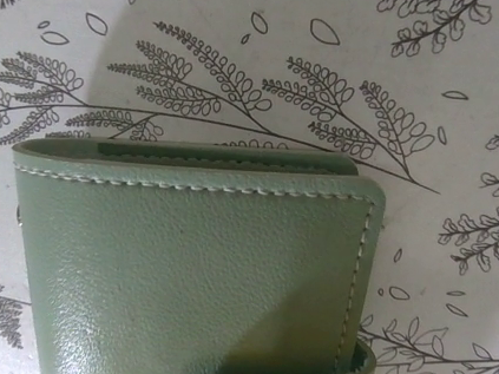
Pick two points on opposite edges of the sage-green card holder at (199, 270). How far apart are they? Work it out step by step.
True span ≈ 7.5 cm
Edges: (37, 335), (369, 351)
Span in the image = sqrt((369 - 37)^2 + (351 - 335)^2) = 332 px
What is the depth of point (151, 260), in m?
0.09
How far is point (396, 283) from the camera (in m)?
0.11
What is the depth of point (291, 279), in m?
0.09
